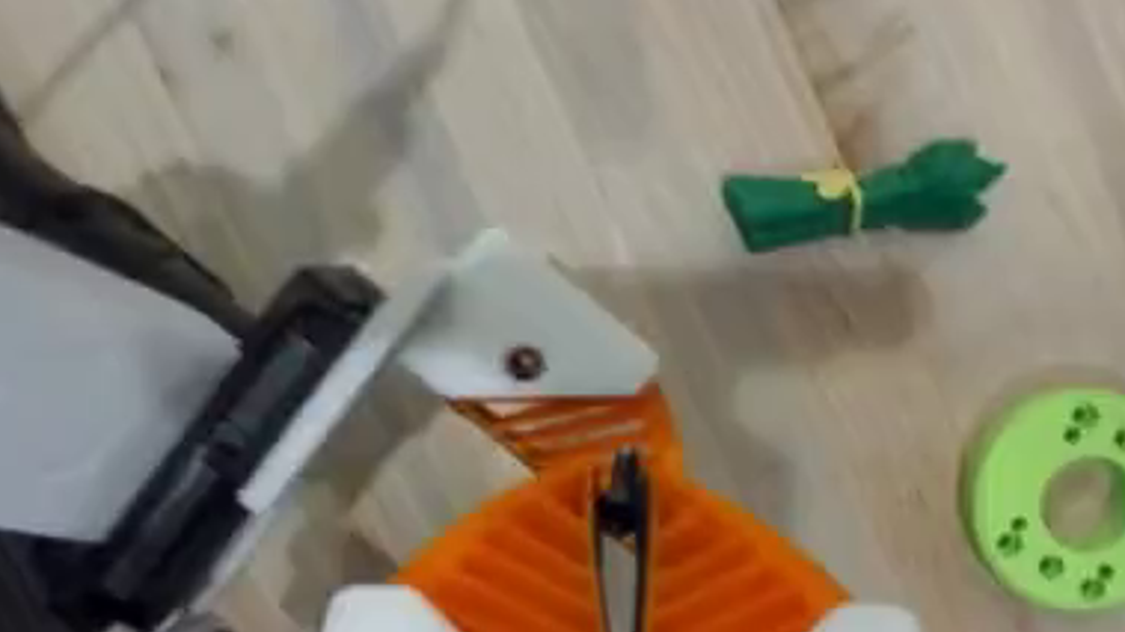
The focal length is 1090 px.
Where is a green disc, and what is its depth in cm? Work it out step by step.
Pixel: (1073, 428)
Opposite edges: (1080, 390), (1080, 609)
Size in pixels = 609 - 390 = 219 px
Physical size ~ 8.7 cm
Distance = focal length * physical size / size in pixels = 1090 * 8.7 / 219 = 43.3 cm
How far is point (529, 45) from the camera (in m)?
0.421
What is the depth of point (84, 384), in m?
0.215
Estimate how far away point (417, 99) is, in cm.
42.4
